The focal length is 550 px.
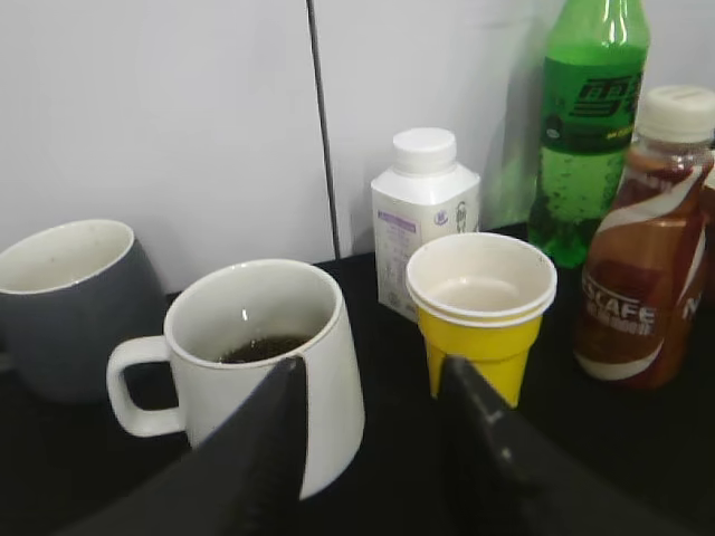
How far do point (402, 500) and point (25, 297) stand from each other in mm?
207

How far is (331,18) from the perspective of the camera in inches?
13.82

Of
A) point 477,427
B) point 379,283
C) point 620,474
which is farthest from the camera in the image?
point 379,283

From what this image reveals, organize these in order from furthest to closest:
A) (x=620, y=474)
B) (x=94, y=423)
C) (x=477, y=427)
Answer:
(x=94, y=423) > (x=620, y=474) > (x=477, y=427)

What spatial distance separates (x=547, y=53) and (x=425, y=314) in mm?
205

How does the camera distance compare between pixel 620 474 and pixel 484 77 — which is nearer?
pixel 620 474

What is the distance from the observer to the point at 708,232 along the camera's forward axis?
0.33 meters

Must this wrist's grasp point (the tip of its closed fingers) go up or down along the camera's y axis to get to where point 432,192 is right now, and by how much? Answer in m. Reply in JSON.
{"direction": "up", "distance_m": 0.065}

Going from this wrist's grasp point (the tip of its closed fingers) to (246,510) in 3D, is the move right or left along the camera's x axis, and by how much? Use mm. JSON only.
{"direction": "left", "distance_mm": 20}

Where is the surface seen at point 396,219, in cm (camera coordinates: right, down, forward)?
(2.4, -1.9, 33.6)

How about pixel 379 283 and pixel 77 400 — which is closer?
pixel 77 400

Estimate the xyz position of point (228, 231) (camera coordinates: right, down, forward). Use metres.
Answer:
(-0.095, -0.013, 0.405)

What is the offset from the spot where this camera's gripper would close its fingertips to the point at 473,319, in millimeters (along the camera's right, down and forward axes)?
(49, 0, 125)

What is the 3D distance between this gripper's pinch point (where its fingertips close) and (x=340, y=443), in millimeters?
152

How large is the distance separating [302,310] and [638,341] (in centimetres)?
17.0

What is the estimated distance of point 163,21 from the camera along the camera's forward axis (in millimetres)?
326

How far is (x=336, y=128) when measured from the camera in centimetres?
38.8

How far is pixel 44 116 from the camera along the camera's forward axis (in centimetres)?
33.5

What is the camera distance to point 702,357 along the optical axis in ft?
1.03

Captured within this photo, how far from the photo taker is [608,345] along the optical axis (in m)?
0.29

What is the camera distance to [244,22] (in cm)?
33.8

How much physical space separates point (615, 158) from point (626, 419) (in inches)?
6.46

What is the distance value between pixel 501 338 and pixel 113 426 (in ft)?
0.70

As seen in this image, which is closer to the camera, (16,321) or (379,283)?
(16,321)

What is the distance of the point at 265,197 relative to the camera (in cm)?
39.9

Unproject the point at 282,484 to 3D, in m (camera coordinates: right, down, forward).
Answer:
(-0.014, 0.044, 0.103)

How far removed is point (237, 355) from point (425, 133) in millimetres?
176
